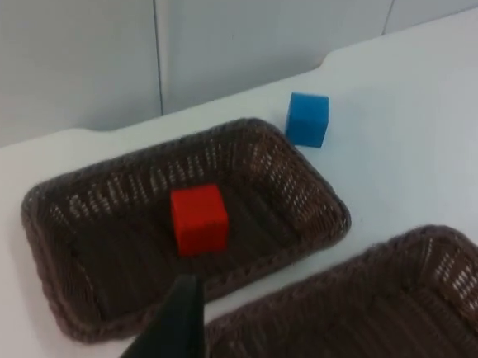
What is the true 3D distance from the red cube at 200,215 to the basket at 97,222 (cm)? Just the number. 12.6
Any idea how wide the red cube at 200,215 is (cm)? Just the number. 5.3
Before I go further, how long is the basket at 97,222 (cm)? Just the number. 29.1
Seen from the camera, which is farther off, the red cube at 200,215 or the blue cube at 308,116? blue cube
